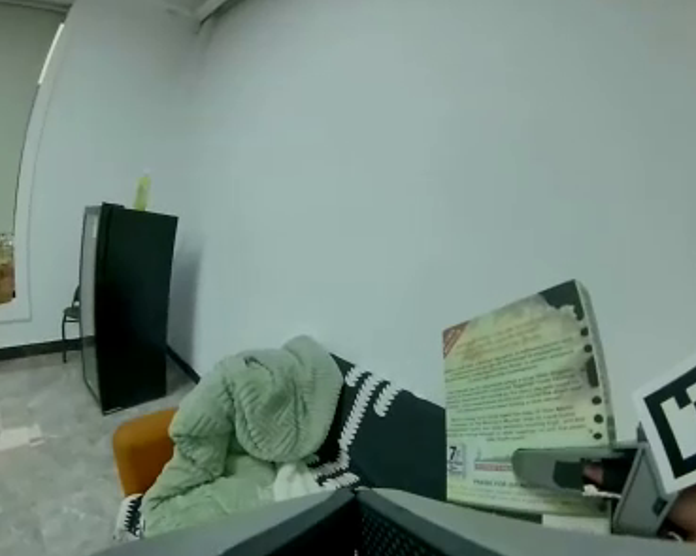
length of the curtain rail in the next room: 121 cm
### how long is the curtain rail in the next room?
the curtain rail is 121 cm long.

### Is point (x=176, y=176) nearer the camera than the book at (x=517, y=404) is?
No

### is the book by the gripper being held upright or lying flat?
it's being held upright.

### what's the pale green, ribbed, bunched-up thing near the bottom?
it looks like a knitted sweater or some other knit fabric.

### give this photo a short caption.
gripper holding up a book beside a heap of knitwear

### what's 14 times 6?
it's 84

